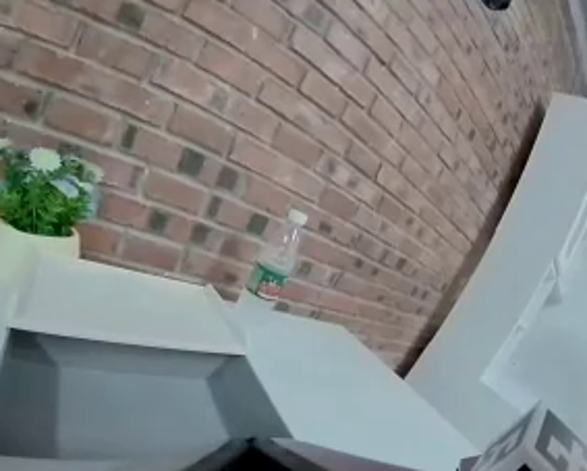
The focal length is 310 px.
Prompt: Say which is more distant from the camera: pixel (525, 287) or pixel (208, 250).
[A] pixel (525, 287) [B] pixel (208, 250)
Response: A

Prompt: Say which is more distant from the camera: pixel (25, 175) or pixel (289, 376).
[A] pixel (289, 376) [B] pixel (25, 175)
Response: A

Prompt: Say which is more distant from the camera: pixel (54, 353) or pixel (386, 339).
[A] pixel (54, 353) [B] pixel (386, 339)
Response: B

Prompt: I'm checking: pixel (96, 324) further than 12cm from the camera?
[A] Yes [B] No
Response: A

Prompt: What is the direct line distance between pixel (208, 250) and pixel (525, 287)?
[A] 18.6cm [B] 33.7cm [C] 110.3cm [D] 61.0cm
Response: C

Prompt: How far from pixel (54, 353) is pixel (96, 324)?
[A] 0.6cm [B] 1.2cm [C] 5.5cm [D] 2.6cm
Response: C

